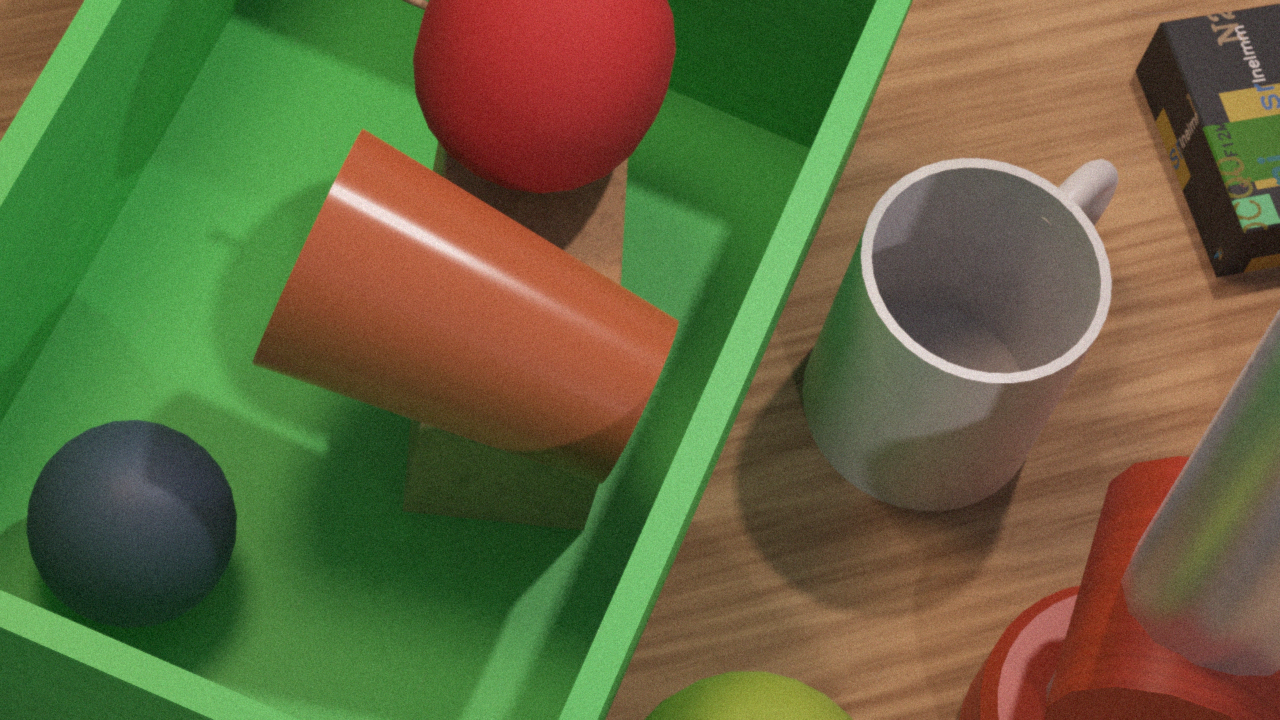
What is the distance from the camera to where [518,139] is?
884 millimetres

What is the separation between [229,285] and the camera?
3.193ft

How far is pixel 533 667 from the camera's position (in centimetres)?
93.2

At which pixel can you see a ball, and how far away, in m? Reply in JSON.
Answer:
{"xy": [131, 523], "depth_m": 0.875}

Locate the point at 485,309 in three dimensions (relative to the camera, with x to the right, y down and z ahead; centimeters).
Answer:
(-4.0, -1.3, 85.0)

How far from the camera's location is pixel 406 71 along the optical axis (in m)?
1.02

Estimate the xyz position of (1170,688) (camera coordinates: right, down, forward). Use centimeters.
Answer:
(13.2, 8.2, 82.3)

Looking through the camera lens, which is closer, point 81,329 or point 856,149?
point 81,329

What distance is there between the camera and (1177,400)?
3.305 ft

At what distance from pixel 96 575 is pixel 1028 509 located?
28.0 centimetres

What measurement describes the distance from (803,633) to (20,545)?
8.81 inches

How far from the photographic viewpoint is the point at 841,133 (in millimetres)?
890

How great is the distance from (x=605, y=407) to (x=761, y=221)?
0.556ft

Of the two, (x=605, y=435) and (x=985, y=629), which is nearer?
(x=605, y=435)

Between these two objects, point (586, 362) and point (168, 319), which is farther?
point (168, 319)

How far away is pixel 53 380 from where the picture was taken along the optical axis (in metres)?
0.95

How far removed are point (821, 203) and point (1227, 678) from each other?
16.5 centimetres

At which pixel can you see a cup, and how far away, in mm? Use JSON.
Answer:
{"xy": [464, 319], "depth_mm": 849}

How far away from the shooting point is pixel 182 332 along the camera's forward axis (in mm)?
964
